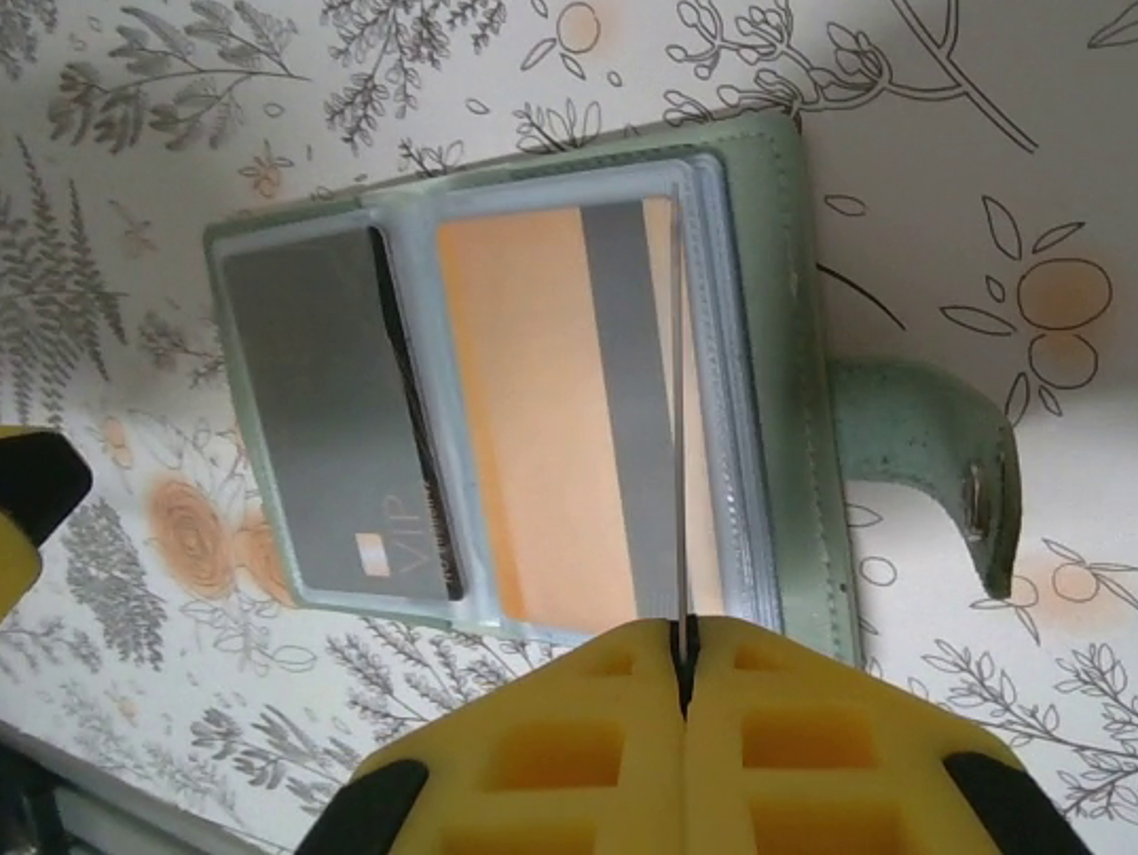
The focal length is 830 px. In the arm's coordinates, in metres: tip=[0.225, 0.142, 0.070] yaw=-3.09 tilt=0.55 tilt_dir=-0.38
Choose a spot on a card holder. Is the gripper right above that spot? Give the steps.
Card holder: pixel (806, 379)
Where the gripper would land: (840, 488)
Gap right in the picture ≈ -0.006 m
Gap up in the picture ≈ 0.019 m
Picture right, in the arm's axes = (cos(yaw), sin(yaw)) = (cos(-3.09), sin(-3.09)) = (-0.999, -0.052)
Picture up, in the arm's axes = (-sin(yaw), cos(yaw)) = (0.052, -0.999)
Move = gap right × picture right + gap up × picture up = -0.006 × (-0.999, -0.052) + 0.019 × (0.052, -0.999) = (0.007, -0.019) m
Goal = tip + move = (0.225, 0.142) + (0.007, -0.019) = (0.232, 0.123) m
Length of the move = √(0.007² + (-0.019)²) = 0.02025 m
Lined up (within 0.02 m)? 0.02025 ≥ 0.02, so no
